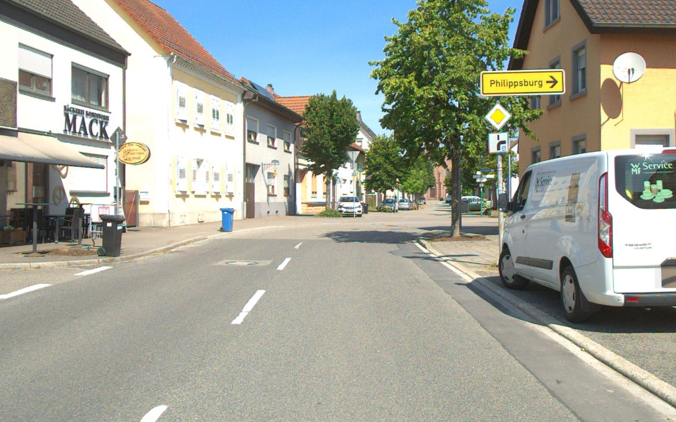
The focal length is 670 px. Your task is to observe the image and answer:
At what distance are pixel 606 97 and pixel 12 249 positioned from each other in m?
17.0

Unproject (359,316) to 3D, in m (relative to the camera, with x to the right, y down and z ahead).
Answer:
(0.28, 1.30, 8.63)

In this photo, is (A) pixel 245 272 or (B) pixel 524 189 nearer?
(B) pixel 524 189

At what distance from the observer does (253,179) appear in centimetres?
4167

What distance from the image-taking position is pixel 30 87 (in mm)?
20466

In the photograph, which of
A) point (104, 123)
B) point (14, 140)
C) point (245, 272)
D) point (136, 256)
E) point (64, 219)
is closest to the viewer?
point (245, 272)

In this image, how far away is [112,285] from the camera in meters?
11.5

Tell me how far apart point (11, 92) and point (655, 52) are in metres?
18.3

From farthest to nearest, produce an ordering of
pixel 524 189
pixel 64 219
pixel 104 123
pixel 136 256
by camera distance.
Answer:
pixel 104 123 > pixel 64 219 > pixel 136 256 > pixel 524 189

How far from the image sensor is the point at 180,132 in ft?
99.9

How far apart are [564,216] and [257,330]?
3991 millimetres

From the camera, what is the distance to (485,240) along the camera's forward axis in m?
20.7

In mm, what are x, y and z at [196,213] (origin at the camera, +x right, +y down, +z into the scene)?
(-6772, 118, 32027)

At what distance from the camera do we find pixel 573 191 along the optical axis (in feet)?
26.2

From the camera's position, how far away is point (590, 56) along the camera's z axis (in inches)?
801

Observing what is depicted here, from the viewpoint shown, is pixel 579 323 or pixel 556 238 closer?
pixel 579 323

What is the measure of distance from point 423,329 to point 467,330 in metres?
0.51

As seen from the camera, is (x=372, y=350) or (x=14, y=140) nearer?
(x=372, y=350)

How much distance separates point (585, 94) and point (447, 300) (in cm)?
1330

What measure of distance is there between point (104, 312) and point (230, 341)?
2635 millimetres

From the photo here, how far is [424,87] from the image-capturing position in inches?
845

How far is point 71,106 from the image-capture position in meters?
21.6

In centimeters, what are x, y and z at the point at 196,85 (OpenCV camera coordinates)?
(-685, -579, 3225)
